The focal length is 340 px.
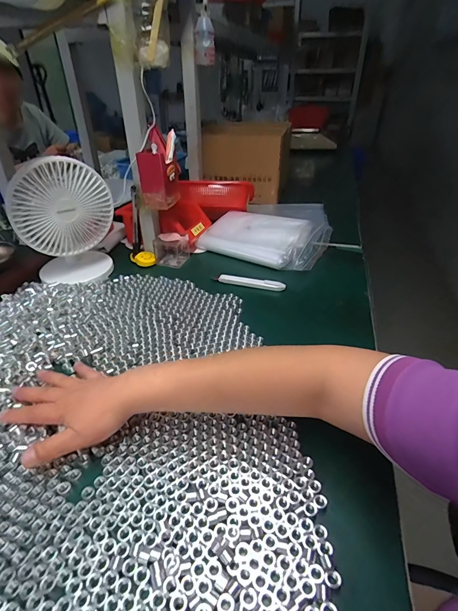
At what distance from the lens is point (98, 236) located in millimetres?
633

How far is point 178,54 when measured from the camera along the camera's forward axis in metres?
0.794

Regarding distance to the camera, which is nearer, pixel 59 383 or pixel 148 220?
pixel 59 383

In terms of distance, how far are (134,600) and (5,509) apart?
14.8 centimetres

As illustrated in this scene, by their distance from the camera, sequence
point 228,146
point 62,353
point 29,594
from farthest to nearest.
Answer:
1. point 228,146
2. point 62,353
3. point 29,594

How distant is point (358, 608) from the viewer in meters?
0.249

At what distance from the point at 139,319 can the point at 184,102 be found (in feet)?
2.032

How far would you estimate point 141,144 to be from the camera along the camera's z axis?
0.615m

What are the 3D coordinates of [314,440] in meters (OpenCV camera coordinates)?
(0.089, 0.141, 0.352)

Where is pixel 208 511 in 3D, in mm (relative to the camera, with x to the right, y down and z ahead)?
(-18, 185, 302)

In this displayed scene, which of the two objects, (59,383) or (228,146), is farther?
(228,146)

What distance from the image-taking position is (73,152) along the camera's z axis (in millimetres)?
1332

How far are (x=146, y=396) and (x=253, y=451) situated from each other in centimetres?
12.5

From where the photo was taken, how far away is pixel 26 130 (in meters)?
1.402

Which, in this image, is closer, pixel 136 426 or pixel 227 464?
pixel 227 464

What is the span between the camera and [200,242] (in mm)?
754

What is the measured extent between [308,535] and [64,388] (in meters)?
0.296

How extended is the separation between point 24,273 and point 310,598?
2.316 feet

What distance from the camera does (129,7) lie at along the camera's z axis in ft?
1.658

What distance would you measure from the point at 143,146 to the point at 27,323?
1.211 feet

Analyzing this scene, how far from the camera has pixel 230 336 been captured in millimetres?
495

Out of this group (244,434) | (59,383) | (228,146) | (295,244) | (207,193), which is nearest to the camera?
(244,434)

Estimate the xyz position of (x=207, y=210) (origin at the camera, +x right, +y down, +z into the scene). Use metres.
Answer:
(-0.053, -0.234, 0.829)
